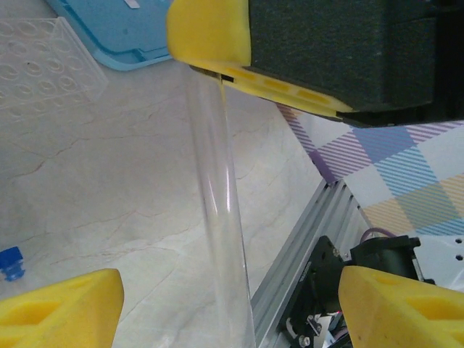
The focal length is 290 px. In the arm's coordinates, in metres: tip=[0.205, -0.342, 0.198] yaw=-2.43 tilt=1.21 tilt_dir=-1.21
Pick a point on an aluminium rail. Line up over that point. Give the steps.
Aluminium rail: pixel (304, 261)
Going straight down, the gripper lands at: (61, 333)
Offset right in the picture ≈ 0.305 m
Offset up in the picture ≈ 0.118 m
Picture right, in the arm's axes = (cos(yaw), sin(yaw)) = (cos(-2.43), sin(-2.43)) = (-0.757, -0.653)
Picture up, in the arm's axes = (-sin(yaw), cos(yaw)) = (0.653, -0.757)
Move = offset right · picture right + offset up · picture up = 0.305 · (-0.757, -0.653) + 0.118 · (0.653, -0.757) = (-0.154, -0.288) m
Target = tip + move = (0.205, -0.342) + (-0.154, -0.288) = (0.051, -0.630) m
Distance to move = √((-0.154)² + (-0.288)²) = 0.327 m
Already lined up (within 0.02 m)? 0.327 ≥ 0.02, so no
